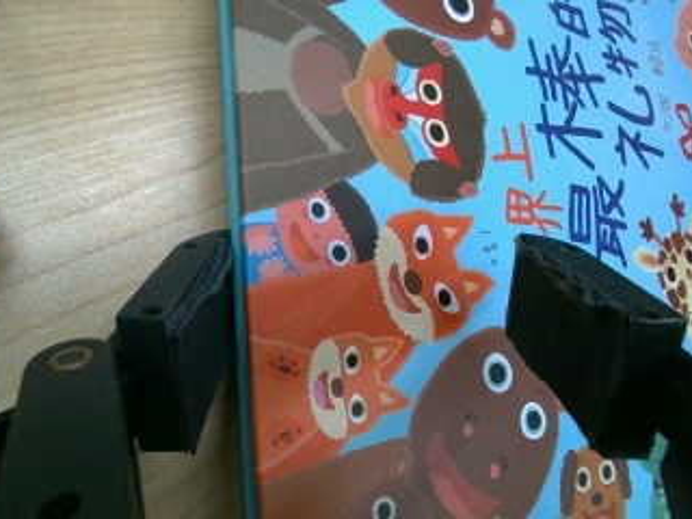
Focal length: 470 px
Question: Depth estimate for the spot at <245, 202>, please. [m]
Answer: That's 0.091 metres.

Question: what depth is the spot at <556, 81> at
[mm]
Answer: Maybe 154 millimetres.

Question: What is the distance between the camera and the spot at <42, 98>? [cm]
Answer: I'd say 9.4 centimetres.

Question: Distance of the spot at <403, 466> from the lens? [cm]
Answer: Its depth is about 9.4 centimetres.

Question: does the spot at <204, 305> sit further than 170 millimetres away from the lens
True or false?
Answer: False

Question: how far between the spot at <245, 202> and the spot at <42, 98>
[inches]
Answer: 1.9 inches or so.

